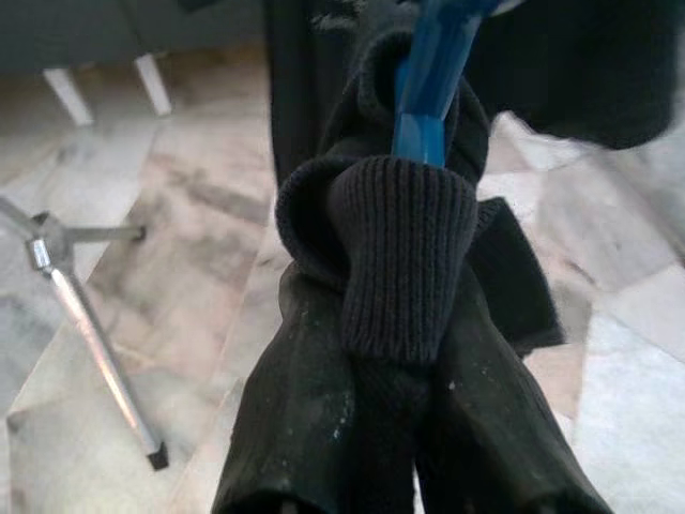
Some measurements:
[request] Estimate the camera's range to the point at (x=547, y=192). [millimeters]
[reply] 955
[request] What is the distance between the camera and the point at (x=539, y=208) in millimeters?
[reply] 928
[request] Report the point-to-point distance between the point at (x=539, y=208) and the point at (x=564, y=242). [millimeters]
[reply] 94
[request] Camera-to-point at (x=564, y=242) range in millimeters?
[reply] 881
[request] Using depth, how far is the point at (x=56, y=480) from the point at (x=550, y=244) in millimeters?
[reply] 953
